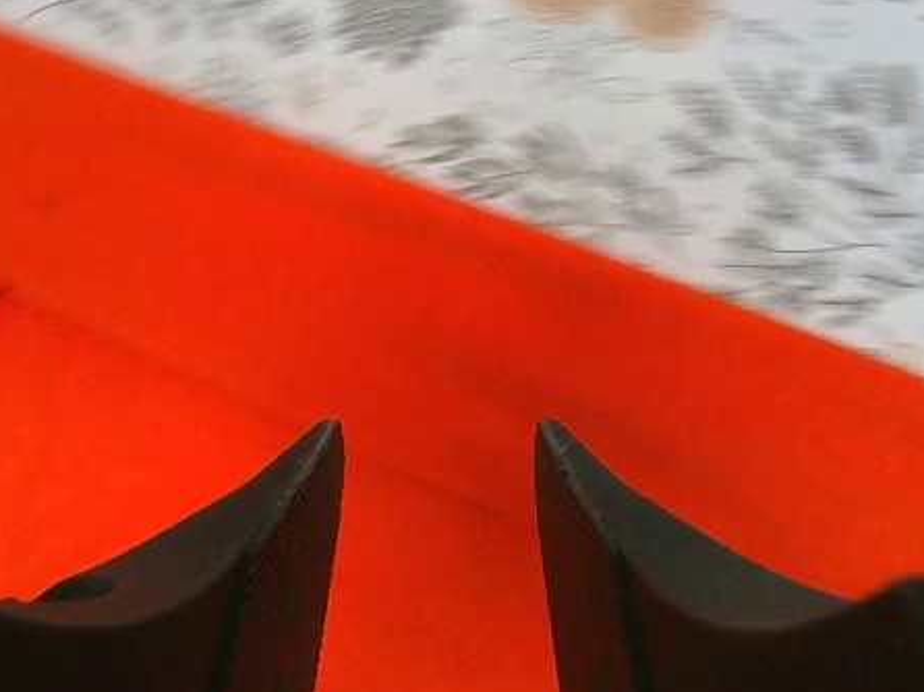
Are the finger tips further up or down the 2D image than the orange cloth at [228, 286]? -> down
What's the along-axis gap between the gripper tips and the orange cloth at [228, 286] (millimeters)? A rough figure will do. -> ~125 millimetres
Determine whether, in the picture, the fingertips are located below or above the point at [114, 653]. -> above
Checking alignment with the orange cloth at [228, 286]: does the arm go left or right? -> left
